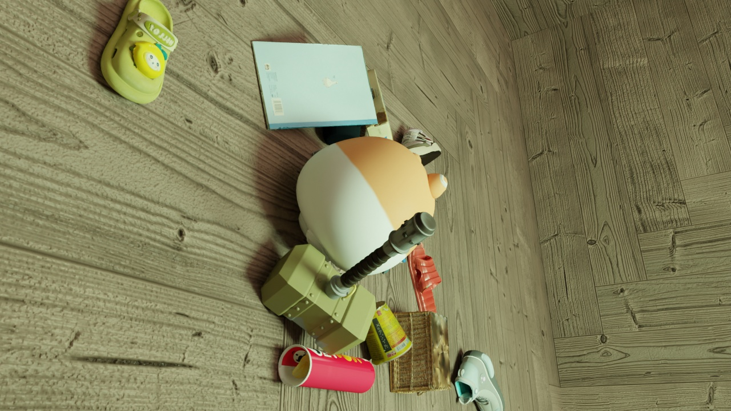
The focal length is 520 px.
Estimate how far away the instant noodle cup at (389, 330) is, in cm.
115.2
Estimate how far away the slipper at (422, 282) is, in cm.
145.8
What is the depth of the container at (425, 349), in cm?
125.9
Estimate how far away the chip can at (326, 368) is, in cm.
97.0
